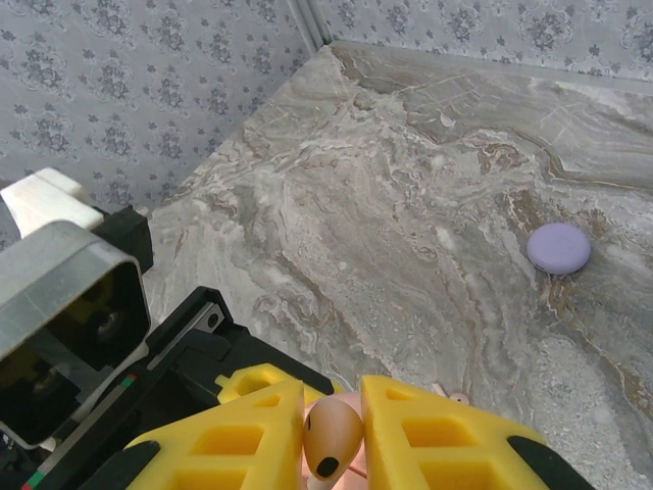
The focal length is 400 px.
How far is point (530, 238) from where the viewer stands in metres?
0.382

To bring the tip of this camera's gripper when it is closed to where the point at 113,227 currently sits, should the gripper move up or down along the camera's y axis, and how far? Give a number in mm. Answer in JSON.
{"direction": "up", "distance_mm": 41}

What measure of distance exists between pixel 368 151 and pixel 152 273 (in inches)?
13.62

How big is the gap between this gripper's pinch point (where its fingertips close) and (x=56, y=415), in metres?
0.073

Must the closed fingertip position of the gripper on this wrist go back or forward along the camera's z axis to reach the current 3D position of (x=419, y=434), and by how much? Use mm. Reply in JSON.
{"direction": "back", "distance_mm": 23}

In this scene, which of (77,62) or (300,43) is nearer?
(77,62)

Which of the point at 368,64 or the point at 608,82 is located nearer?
the point at 608,82

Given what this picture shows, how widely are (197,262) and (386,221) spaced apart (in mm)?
262

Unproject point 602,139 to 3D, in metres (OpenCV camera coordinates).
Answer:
(0.287, -0.111, 0.412)

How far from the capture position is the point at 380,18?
649mm

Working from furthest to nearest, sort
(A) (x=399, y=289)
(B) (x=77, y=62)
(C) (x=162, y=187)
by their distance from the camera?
1. (C) (x=162, y=187)
2. (B) (x=77, y=62)
3. (A) (x=399, y=289)

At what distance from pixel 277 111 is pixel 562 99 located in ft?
1.388

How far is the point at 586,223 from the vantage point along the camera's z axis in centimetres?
36.9

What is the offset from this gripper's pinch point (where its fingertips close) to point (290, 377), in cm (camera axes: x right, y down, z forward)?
(-1.4, 1.0, 4.4)

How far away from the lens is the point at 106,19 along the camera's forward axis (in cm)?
54.7

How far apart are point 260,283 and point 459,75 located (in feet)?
1.293

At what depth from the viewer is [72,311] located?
0.288 ft

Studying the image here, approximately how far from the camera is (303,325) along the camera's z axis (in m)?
0.423

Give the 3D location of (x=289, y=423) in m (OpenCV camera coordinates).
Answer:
(-0.007, 0.032, 0.071)

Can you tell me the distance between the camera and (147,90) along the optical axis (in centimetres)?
62.1

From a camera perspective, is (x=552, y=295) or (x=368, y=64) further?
(x=368, y=64)

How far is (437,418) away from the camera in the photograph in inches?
2.79

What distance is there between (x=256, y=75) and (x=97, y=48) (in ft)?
0.884

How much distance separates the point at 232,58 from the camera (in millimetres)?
694

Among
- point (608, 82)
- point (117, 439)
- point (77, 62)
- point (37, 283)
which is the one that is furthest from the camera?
point (77, 62)

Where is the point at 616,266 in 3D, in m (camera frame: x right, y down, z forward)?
(0.248, 0.018, 0.338)

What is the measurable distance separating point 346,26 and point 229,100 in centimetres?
25.2
